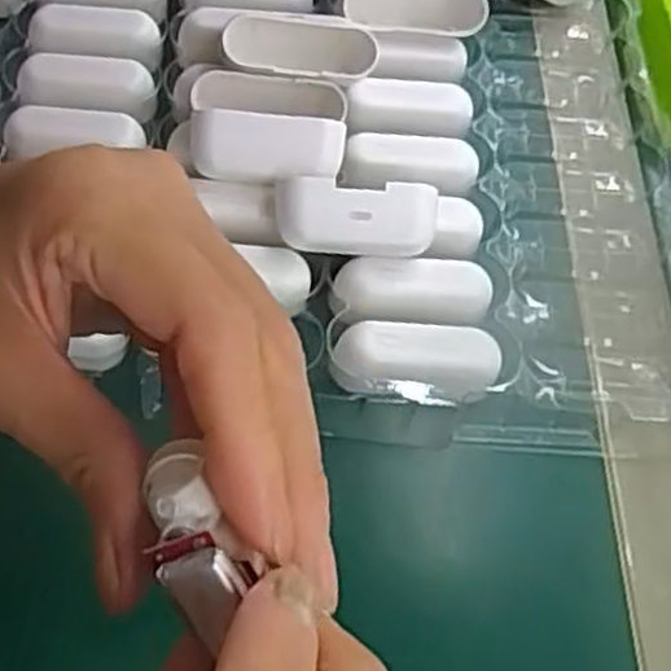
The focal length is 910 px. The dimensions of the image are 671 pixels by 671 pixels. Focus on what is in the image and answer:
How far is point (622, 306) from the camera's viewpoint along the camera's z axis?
0.417 meters

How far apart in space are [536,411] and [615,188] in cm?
12.2

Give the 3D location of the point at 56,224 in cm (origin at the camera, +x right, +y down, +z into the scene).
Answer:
(-5.7, -2.2, 18.1)

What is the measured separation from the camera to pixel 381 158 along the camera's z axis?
0.405 m

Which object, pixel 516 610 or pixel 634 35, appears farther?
pixel 634 35

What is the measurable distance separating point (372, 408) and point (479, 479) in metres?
0.050

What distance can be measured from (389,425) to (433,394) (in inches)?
1.15

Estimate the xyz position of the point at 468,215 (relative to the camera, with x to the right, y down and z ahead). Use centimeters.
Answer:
(5.6, -5.3, 40.1)

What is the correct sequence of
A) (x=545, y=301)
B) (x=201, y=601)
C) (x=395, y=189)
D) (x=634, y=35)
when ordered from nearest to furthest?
(x=201, y=601)
(x=395, y=189)
(x=545, y=301)
(x=634, y=35)

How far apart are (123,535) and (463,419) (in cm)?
22.2

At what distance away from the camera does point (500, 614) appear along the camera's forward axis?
37.7cm

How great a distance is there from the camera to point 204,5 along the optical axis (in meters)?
0.422

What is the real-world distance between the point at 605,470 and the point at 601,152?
154 millimetres

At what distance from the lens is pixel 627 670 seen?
14.57 inches

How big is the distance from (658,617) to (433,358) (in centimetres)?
11.9

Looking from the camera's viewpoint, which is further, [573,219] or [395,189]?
[573,219]

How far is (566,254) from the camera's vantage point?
42.6cm

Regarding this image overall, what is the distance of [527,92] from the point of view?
0.461m

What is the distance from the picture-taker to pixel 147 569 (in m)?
0.185

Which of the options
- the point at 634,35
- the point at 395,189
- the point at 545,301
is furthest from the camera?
the point at 634,35

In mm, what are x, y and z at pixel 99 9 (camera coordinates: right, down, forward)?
(-113, -156, 413)

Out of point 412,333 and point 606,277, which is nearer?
point 412,333

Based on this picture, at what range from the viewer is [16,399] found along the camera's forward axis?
7.69 inches
